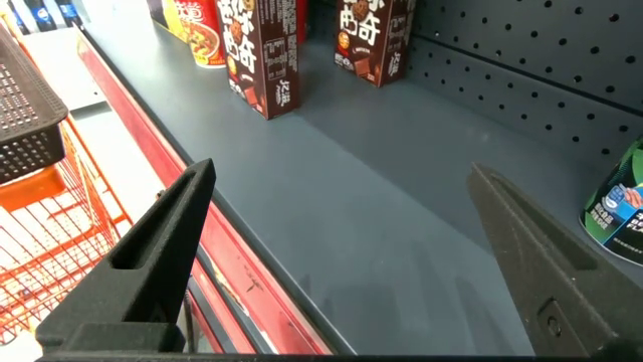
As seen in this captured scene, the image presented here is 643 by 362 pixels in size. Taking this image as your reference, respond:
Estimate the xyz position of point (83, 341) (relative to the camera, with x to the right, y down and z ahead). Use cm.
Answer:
(-4.2, 2.9, 5.8)

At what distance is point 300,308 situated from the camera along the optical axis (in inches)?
8.96

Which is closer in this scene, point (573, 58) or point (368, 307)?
point (368, 307)

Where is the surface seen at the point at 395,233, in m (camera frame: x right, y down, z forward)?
(0.061, 0.043, 0.265)

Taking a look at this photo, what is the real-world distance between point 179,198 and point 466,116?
358mm

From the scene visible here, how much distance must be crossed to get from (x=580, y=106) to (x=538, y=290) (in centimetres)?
34.5

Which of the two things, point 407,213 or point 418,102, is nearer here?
point 407,213

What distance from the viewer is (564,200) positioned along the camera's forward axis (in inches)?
11.81

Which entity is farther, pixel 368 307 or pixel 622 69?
pixel 622 69

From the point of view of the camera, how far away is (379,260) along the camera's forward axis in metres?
0.249

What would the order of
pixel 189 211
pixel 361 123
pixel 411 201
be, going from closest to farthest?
pixel 189 211
pixel 411 201
pixel 361 123

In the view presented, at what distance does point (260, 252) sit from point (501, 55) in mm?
345

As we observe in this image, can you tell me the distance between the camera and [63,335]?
0.060 meters

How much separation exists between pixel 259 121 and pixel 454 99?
254mm

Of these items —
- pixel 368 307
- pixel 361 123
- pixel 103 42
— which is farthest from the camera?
pixel 103 42

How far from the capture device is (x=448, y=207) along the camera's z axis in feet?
0.927

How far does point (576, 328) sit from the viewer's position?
0.229 feet

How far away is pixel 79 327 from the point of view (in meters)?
0.060

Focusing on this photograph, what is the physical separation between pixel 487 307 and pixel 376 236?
91mm

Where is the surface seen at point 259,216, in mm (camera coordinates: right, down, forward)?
(-52, 31, 280)

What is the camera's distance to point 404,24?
41.2 cm

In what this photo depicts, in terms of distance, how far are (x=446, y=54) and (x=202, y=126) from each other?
31.6 centimetres

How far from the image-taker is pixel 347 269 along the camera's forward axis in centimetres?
24.5
